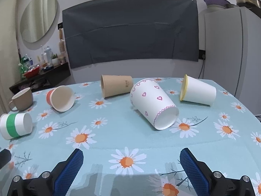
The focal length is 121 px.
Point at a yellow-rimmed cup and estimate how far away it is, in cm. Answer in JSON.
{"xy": [198, 93], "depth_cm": 25.7}
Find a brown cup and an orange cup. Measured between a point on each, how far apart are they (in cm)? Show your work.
Brown cup: at (116, 85), depth: about 32.0 cm
Orange cup: at (61, 101), depth: about 29.6 cm
Offset across the image: about 16.0 cm
Depth offset = 32.0 - 29.6 = 2.4 cm
Straight-line distance = sqrt(offset across the image^2 + depth offset^2) = sqrt(16.0^2 + 2.4^2) = 16.2 cm
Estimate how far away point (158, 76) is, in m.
0.976
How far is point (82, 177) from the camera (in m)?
0.146
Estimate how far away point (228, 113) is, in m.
0.244
